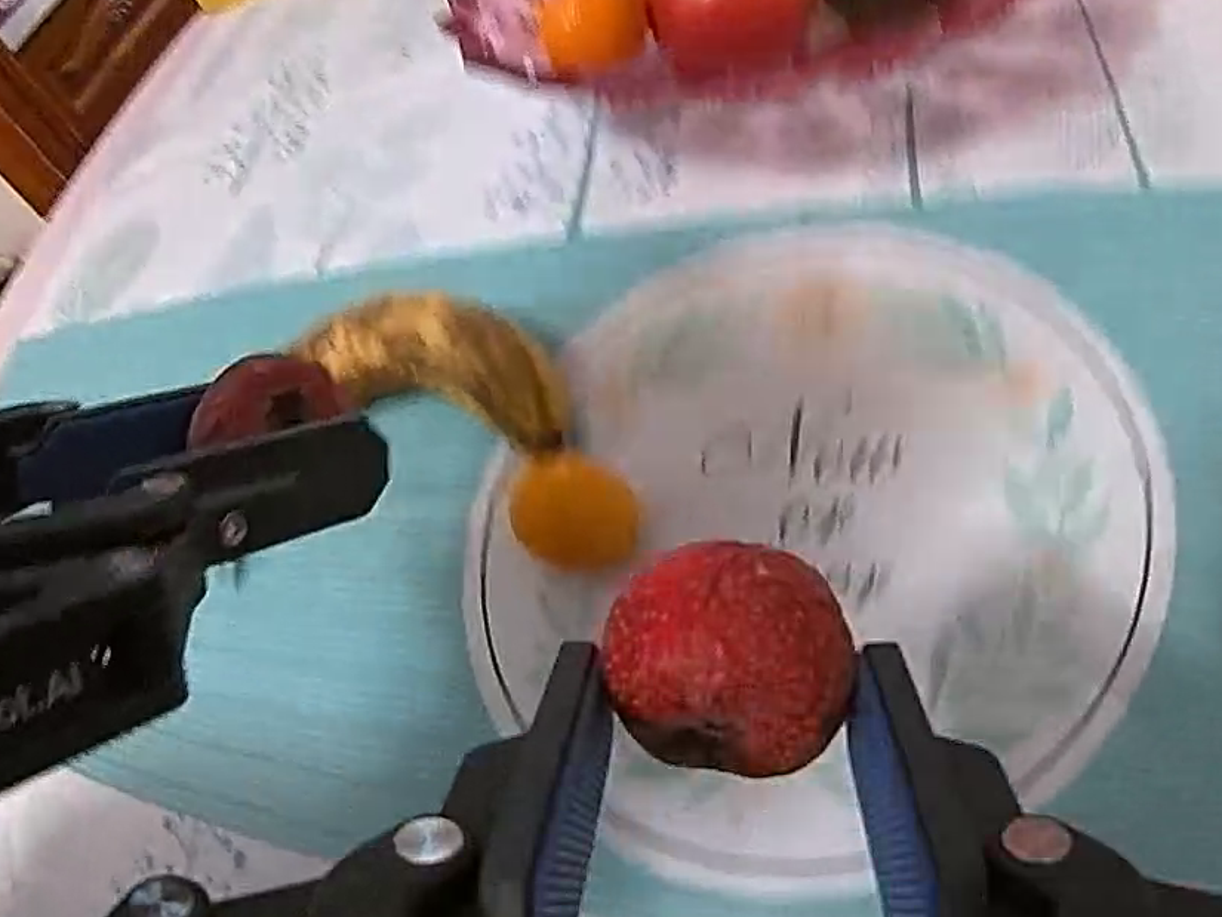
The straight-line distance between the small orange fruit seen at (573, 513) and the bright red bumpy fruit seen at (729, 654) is 0.144 m.
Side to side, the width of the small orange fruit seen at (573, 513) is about 0.038 m.
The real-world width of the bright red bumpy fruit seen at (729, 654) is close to 0.033 m.
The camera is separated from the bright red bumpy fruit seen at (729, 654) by 0.106 m.
